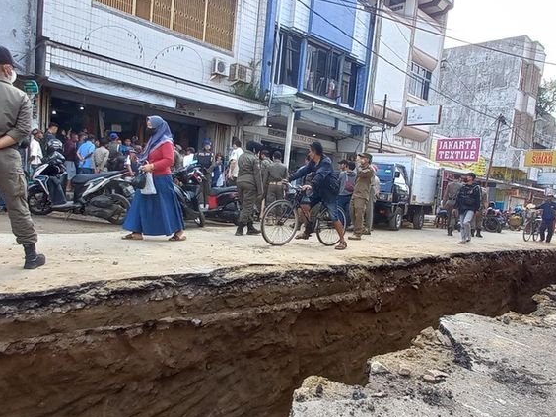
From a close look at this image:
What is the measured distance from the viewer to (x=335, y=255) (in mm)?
5546

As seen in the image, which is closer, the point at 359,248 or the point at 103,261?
the point at 103,261

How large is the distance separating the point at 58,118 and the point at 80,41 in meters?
1.86

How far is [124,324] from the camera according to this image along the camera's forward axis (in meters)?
3.11

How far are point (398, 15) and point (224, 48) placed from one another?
24.4 feet

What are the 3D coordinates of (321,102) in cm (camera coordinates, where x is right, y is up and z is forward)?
(128, 312, 1274)

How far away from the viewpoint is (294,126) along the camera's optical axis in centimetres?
1471

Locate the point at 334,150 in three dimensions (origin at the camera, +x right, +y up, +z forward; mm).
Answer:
(2192, 2250, 16842)

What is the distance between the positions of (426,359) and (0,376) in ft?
9.24

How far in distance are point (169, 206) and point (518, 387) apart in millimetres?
4058

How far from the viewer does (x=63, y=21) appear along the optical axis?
871 centimetres

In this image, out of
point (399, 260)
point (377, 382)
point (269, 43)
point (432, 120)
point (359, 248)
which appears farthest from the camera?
point (432, 120)

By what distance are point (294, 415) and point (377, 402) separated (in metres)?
0.50

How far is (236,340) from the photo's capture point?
12.4 feet

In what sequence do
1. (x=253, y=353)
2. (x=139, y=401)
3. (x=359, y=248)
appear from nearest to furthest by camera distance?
1. (x=139, y=401)
2. (x=253, y=353)
3. (x=359, y=248)

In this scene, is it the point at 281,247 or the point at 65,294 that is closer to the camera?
the point at 65,294

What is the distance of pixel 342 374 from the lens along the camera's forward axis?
4.80 meters

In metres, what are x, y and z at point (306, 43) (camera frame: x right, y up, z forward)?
(0.88, 5.18, 13.70)

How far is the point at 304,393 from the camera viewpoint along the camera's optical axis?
2.57m

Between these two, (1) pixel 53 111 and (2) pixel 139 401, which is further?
(1) pixel 53 111

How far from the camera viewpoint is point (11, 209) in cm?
318

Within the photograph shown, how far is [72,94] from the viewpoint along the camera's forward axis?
9.46 metres

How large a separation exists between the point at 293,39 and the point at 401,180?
551 cm
